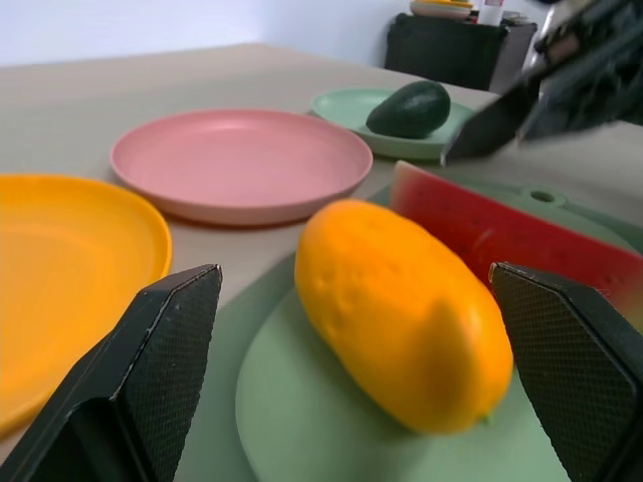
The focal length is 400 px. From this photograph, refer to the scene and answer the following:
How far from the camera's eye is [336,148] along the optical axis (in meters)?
0.353

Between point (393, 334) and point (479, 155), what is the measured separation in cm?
15.0

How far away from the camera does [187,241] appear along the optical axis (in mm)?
230

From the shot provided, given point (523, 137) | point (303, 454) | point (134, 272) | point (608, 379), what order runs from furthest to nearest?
point (134, 272) > point (523, 137) > point (303, 454) > point (608, 379)

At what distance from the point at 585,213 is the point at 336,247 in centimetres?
23.5

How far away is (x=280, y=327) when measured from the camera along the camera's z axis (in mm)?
170

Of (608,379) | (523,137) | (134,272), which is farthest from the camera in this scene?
(134,272)

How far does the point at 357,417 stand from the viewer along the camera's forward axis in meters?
0.138

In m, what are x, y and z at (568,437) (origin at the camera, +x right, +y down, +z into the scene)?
(0.045, 0.035, 0.071)

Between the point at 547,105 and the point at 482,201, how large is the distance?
45 mm

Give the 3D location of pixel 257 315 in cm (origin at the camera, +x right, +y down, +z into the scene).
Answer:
(-2.9, 3.3, 18.2)

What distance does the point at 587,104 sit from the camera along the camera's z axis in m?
0.153

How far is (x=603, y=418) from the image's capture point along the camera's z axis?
6.2 cm

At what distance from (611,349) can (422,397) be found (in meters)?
0.066

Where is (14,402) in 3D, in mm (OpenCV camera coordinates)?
(-108, 56, 138)

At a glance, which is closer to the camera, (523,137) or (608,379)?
(608,379)

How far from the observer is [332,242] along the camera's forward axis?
149 millimetres

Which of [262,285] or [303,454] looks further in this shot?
[262,285]

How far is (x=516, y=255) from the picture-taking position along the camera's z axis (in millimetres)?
168

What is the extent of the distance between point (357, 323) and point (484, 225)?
0.272 ft

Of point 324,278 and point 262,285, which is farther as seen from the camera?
point 262,285

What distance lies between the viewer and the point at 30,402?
0.445 ft
